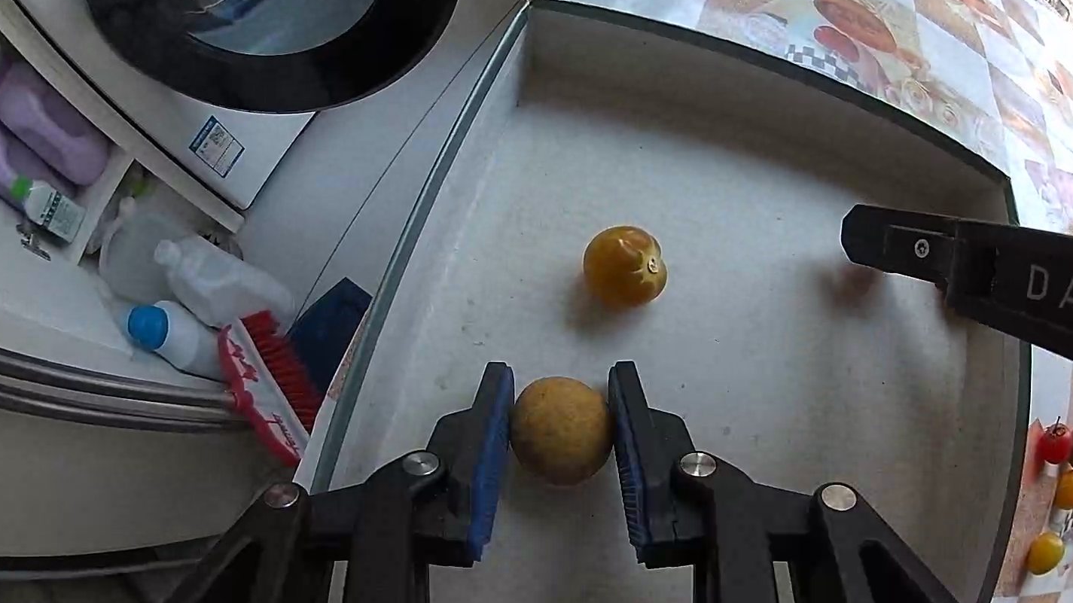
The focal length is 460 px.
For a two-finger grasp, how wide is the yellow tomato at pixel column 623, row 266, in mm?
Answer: around 22 mm
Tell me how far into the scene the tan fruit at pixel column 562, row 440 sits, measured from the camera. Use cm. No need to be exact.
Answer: around 10 cm
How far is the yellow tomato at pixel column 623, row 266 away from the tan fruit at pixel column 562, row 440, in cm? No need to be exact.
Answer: around 5 cm
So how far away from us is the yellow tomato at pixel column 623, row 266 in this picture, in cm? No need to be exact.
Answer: around 12 cm
